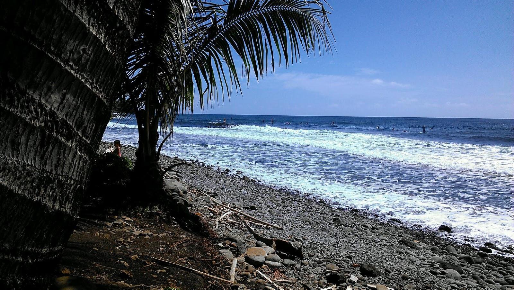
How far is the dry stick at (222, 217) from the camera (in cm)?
537.9
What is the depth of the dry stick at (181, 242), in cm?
357.9
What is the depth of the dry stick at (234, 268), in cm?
335.7
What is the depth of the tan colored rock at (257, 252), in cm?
410.9
